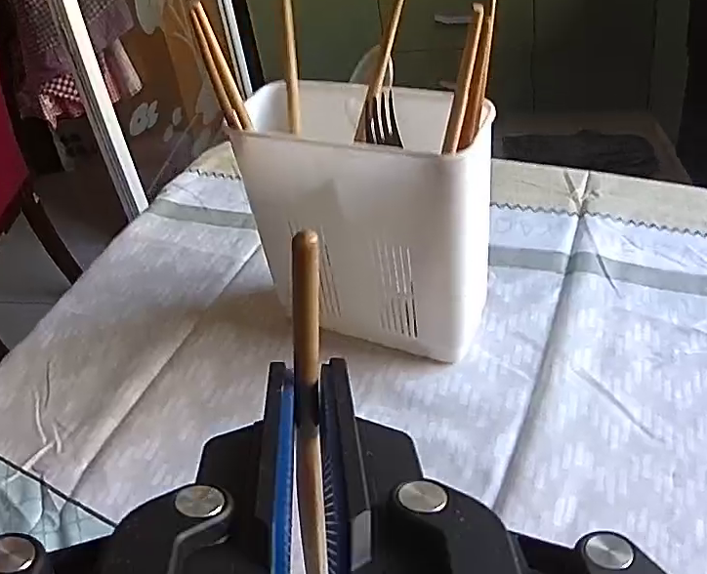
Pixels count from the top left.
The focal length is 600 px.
Which is nearer to the camera, would you say: the spot at pixel <507, 175> or the spot at pixel <442, 384>?
The spot at pixel <442, 384>.
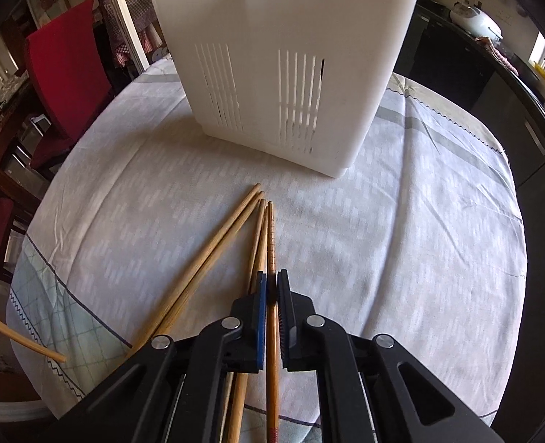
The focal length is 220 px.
Which is nearer to the camera, would you say: the spot at pixel <231, 81> or the spot at pixel <448, 161>?
The spot at pixel <231, 81>.
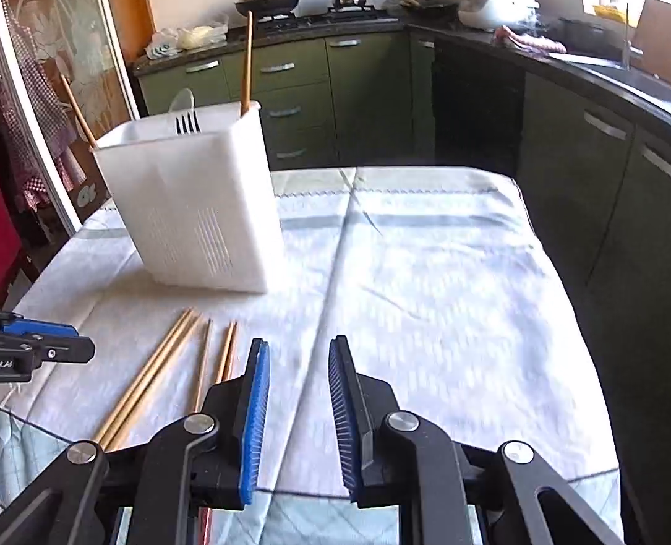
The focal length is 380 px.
Which is nearer to the camera, would you say: the spot at pixel <592, 143> or the spot at pixel <423, 145>?
The spot at pixel <592, 143>.
